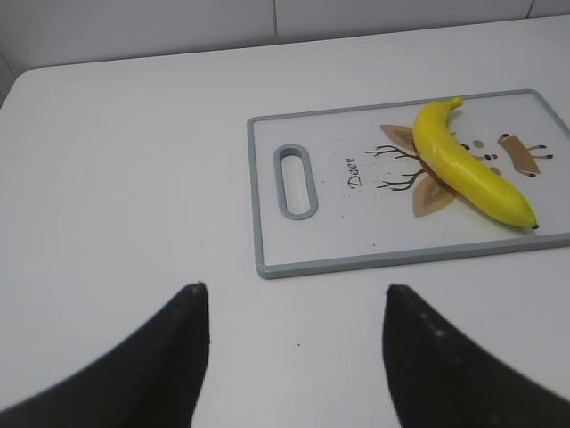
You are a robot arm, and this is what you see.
Query: Give me the range from the camera to the banana at <492, 193>.
Result: It's about 0.404m away.
Query: What lateral offset do the fingertips have to make up to be aligned with the grey-rimmed board at <369, 225>?
Result: Maybe 0.075m right.
Query: How far should you strafe to line up with the banana at <492, 193>?
Result: 0.183m right, more or less.
Query: So how far away from us is the grey-rimmed board at <369, 225> in this picture?
Result: Its depth is about 0.423m.
